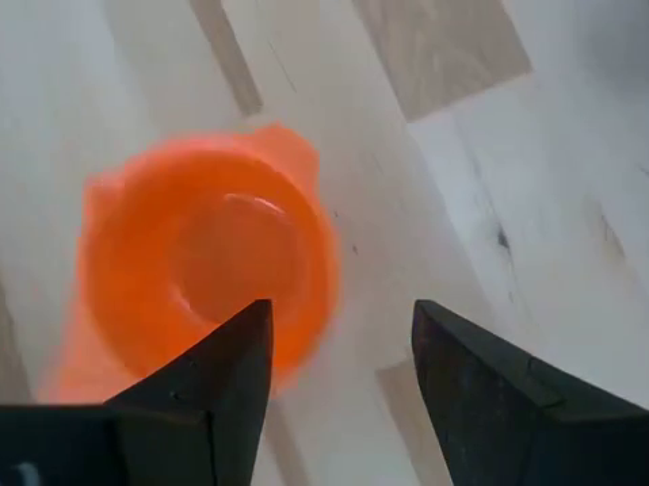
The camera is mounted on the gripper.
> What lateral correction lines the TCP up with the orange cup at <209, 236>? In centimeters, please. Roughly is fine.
left: 4 centimeters
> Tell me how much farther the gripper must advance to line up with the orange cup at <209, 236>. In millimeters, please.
41 millimeters
